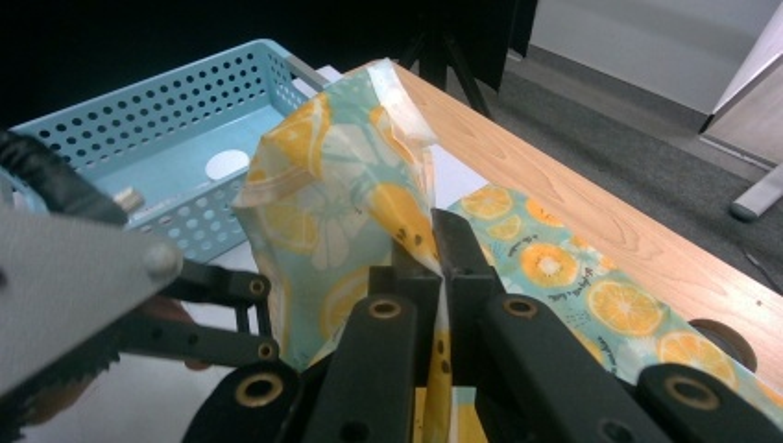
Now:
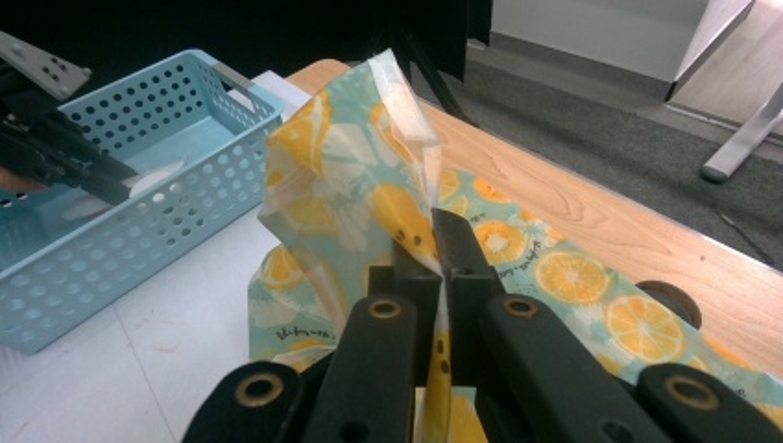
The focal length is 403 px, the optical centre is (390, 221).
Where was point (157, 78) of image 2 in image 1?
[228, 64]
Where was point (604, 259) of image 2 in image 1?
[657, 292]
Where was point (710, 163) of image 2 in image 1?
[740, 200]
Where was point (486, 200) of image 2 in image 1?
[539, 222]
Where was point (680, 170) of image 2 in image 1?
[708, 204]
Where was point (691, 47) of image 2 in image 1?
[734, 81]
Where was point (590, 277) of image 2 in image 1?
[642, 310]
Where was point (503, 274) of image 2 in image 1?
[555, 297]
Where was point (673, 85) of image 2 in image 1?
[709, 118]
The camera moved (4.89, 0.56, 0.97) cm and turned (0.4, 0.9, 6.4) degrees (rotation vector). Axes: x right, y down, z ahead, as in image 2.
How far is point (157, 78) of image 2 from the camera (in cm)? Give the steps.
Match in image 1: (228, 64)
Lens distortion: small
Without the rotation = (228, 64) rotated by (-0.4, -0.9, -6.4) degrees = (205, 86)
Shift in x = 205 - 157 = 48 px
Pixels from centre = 205 - 390 = -185 px
Depth = (focal length * move right - pixels from centre * move ahead) / shift = (403 * 4.89 - (-185) * 0.97) / 48 = (1970.67 - (-179.45)) / 48 = 2150.12 / 48 = 44.8 cm
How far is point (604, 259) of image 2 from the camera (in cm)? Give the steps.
Match in image 1: (657, 292)
Lens distortion: small
Without the rotation = (657, 292) rotated by (-0.4, -0.9, -6.4) degrees = (655, 265)
Shift in x = 655 - 604 = 51 px
Pixels from centre = 655 - 390 = 265 px
Depth = (focal length * move right - pixels from centre * move ahead) / shift = (403 * 4.89 - 265 * 0.97) / 51 = (1970.67 - 257.05) / 51 = 1713.62 / 51 = 33.6 cm
